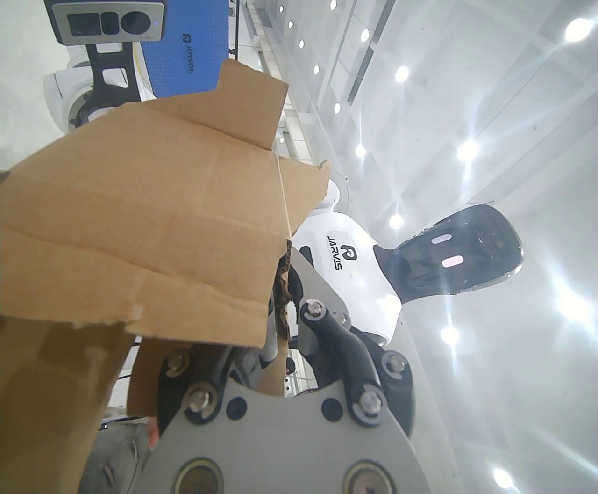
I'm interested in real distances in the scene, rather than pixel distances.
Distance, point column 466, row 162 to point column 397, row 184? 1.20 metres
Ranking point column 474, row 154 and point column 386, row 76 by distance from the camera, which comes out farther? Point column 386, row 76
How far is point column 397, row 184 from me, looking through this camera? 4.38 metres
How do point column 214, row 460 and point column 505, row 404 compare, which is closer to the camera? Point column 214, row 460
Find the real distance, not the image one, between point column 474, row 154 and point column 397, row 268. 4.08 metres
